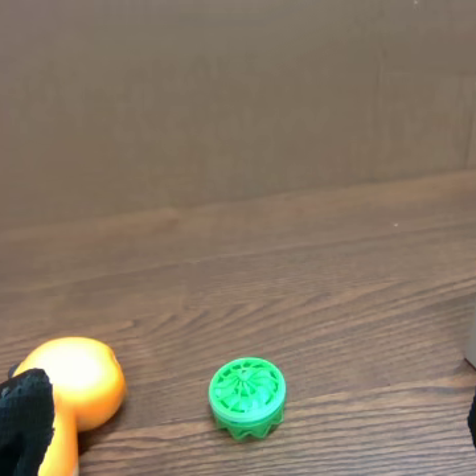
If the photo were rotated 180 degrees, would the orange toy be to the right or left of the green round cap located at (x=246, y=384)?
right
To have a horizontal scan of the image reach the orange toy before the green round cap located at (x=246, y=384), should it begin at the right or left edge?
left
